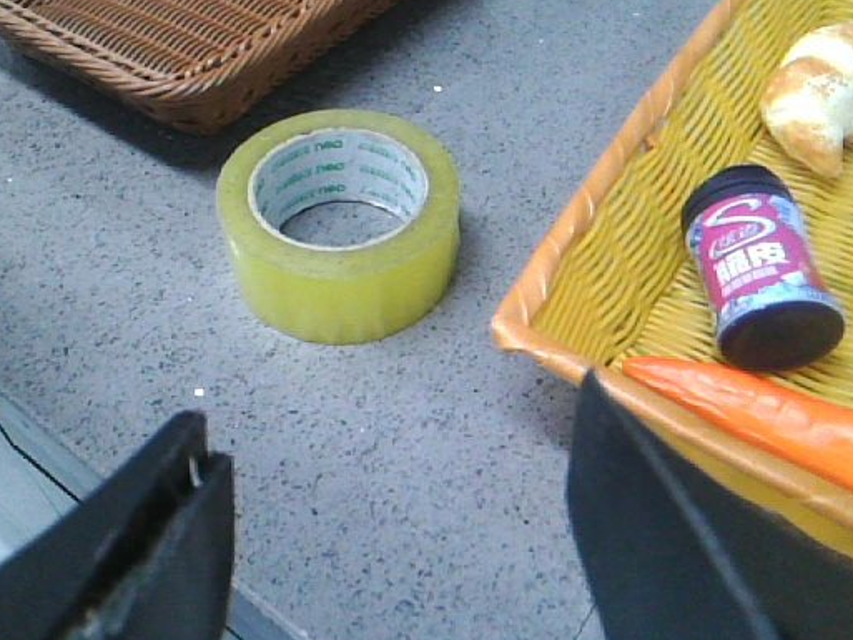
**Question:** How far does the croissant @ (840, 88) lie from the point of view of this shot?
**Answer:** Depth: 410 mm.

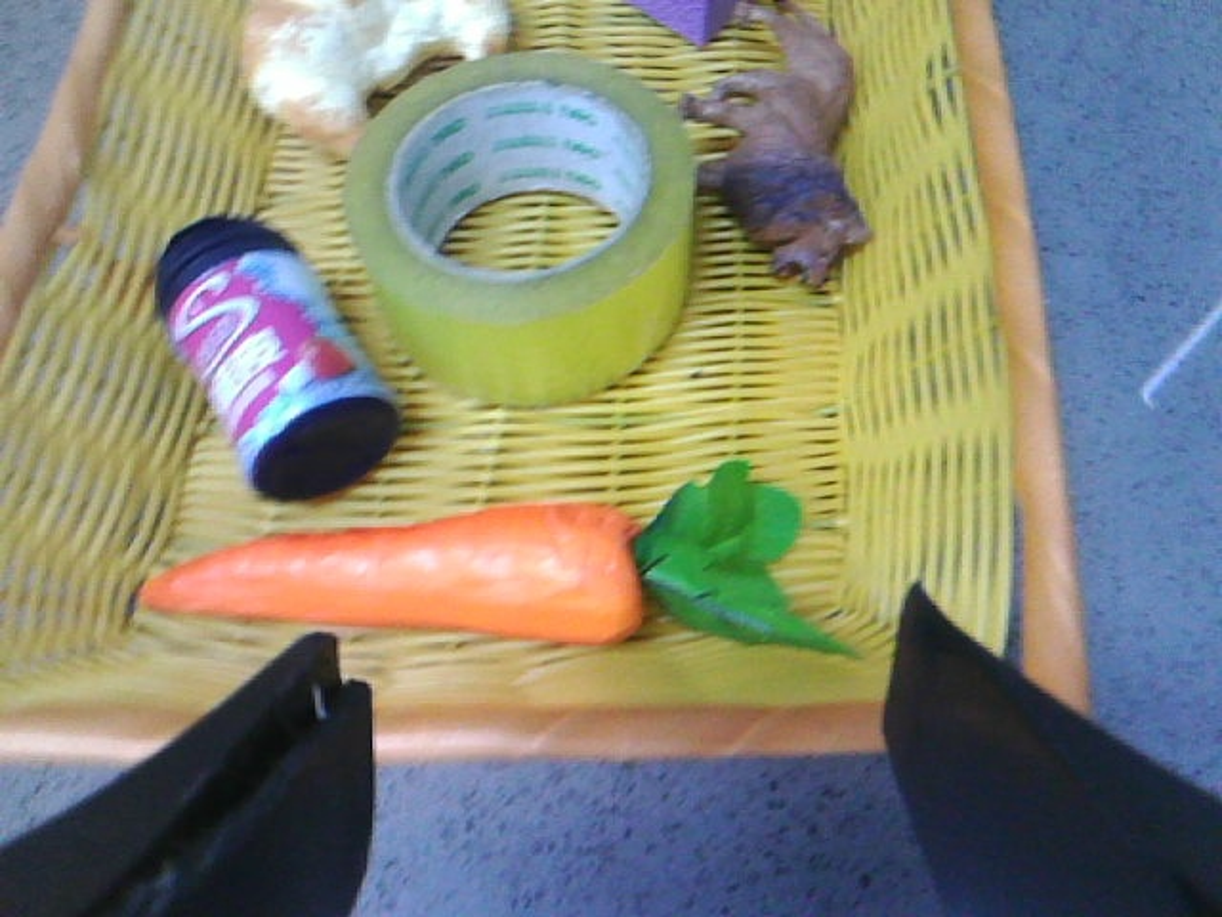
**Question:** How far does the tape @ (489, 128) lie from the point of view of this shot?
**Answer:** Depth: 331 mm.

